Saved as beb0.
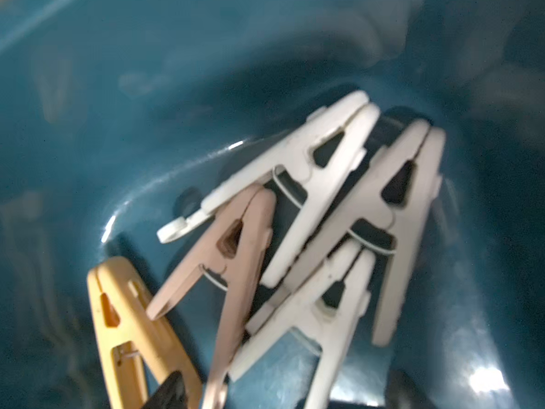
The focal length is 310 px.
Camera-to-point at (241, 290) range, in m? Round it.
around 0.10 m
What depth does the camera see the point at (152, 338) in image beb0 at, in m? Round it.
around 0.11 m
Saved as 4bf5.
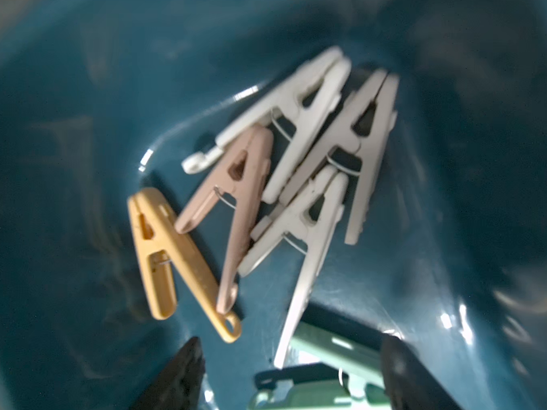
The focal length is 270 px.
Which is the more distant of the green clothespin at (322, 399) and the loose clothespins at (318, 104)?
the green clothespin
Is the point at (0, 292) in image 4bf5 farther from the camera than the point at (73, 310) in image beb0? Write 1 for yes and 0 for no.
0
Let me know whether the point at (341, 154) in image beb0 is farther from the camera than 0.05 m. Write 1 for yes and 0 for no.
1
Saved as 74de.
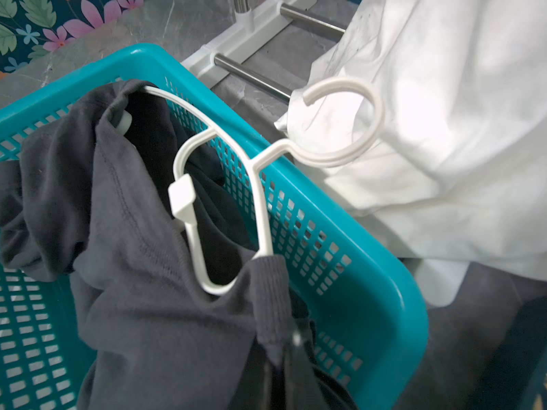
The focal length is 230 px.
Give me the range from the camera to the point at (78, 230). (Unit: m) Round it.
around 0.16 m
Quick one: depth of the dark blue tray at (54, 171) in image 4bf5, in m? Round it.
around 0.11 m
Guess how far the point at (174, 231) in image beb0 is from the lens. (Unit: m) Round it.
around 0.11 m
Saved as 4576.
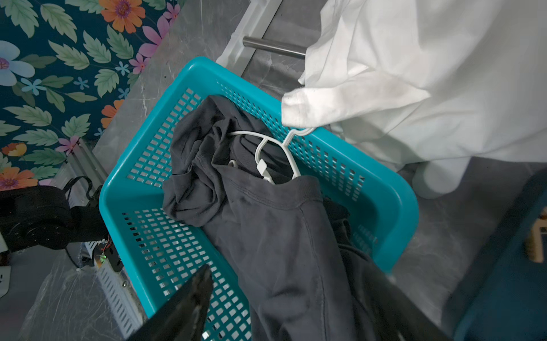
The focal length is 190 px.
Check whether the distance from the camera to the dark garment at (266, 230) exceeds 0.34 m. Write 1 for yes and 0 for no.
0
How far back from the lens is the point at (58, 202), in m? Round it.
around 0.33 m
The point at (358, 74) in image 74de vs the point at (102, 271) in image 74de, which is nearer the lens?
the point at (102, 271) in image 74de
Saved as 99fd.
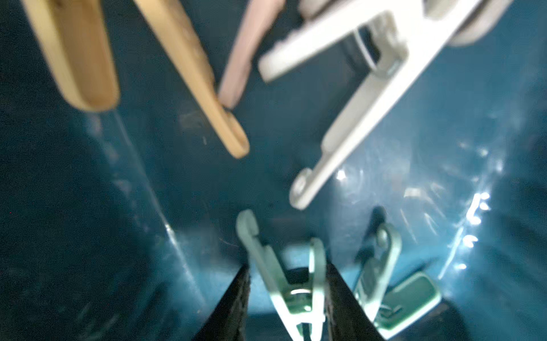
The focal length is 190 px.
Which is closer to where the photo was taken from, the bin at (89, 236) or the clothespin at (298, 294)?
the bin
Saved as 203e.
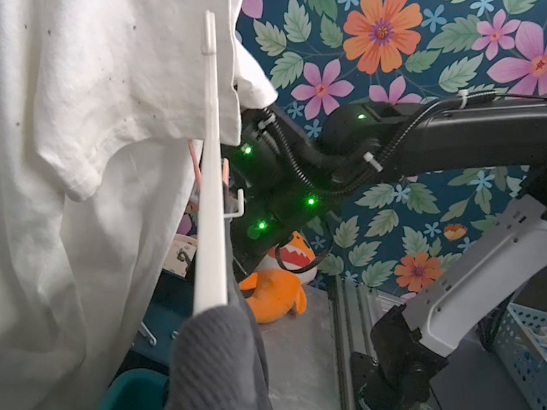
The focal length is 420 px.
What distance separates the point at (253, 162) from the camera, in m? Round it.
around 0.40 m
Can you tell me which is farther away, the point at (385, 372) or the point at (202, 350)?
the point at (385, 372)
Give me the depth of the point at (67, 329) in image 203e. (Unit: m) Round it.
around 0.36 m
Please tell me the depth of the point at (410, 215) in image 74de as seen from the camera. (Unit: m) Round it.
around 0.18 m
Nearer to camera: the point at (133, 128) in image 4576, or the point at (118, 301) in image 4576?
the point at (118, 301) in image 4576
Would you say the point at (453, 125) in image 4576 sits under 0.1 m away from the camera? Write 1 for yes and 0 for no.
0
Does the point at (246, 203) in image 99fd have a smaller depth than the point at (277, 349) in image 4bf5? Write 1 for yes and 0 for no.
1
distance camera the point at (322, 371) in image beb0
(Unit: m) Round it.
around 0.09 m
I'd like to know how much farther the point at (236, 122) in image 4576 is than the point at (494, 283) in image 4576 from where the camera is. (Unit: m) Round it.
around 0.11 m
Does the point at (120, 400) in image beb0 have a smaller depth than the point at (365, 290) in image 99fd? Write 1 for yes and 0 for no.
0
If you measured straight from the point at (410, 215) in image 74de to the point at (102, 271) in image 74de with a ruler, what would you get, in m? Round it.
around 0.21 m
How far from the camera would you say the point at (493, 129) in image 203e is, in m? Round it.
around 0.41 m
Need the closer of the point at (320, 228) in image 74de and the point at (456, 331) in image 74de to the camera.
the point at (320, 228) in image 74de
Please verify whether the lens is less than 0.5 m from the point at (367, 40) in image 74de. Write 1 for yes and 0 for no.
1
